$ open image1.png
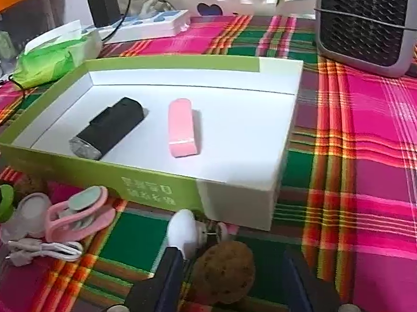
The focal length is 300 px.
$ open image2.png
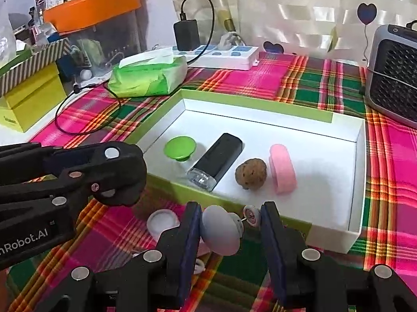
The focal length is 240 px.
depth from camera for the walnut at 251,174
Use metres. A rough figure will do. 0.22
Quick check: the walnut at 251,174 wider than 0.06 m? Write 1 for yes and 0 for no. 0
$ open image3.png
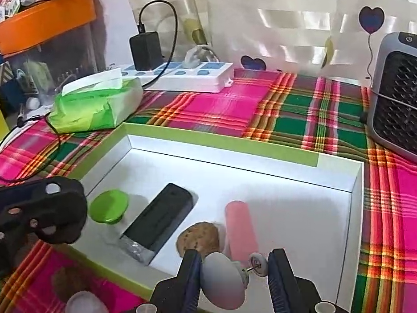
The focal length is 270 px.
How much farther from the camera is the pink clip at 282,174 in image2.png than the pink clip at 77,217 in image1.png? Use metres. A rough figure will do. 0.05
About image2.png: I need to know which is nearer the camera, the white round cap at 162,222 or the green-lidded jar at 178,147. white round cap
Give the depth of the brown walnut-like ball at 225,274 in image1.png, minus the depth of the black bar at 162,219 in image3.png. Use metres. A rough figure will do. -0.07
